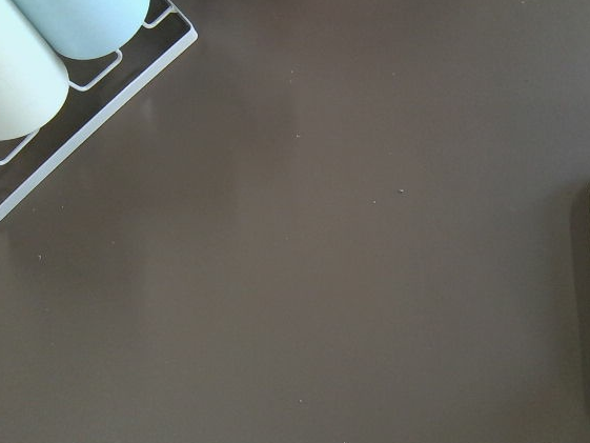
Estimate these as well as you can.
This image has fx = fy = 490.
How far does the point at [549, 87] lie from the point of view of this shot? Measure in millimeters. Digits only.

368

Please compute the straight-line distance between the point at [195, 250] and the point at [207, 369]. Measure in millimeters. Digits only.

89

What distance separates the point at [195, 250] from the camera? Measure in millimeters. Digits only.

377

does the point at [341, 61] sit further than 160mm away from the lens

yep

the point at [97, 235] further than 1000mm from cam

nope

